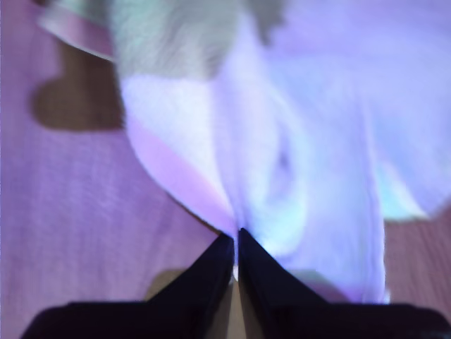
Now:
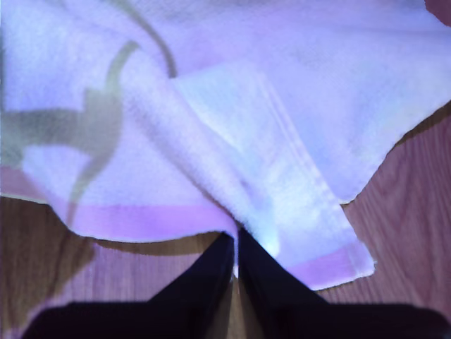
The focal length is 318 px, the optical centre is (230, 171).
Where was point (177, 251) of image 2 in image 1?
hidden
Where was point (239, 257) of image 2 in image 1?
on the gripper
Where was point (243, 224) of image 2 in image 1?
moved
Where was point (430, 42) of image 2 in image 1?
out of view
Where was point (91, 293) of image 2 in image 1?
hidden
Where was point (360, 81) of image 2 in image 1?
out of view
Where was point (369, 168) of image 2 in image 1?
out of view
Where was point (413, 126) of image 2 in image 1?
out of view
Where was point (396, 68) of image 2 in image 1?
out of view
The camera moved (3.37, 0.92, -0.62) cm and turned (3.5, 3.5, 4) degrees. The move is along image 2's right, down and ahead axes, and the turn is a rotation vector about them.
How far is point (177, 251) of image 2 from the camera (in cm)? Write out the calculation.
Match in image 1: hidden, so can't triangulate
Depth: about 14.3 cm
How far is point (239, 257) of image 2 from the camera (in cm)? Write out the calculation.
Match in image 1: it moves with the camera, so can't triangulate
Depth: about 11.3 cm
